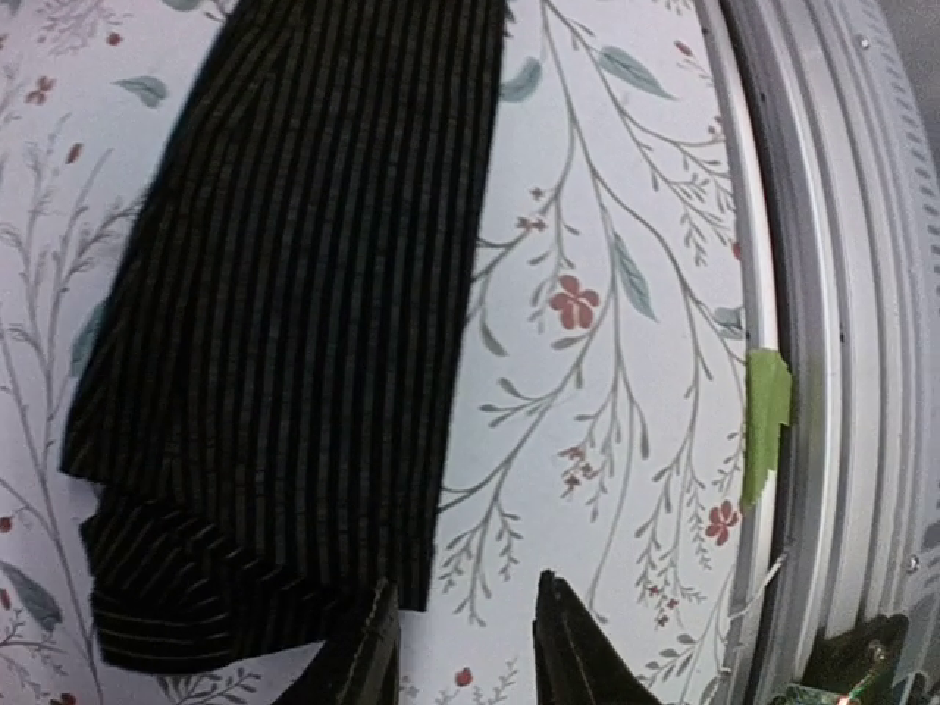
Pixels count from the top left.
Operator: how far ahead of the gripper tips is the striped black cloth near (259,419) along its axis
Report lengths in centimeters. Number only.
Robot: 3.3
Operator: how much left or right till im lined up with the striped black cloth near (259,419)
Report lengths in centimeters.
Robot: left 5.1
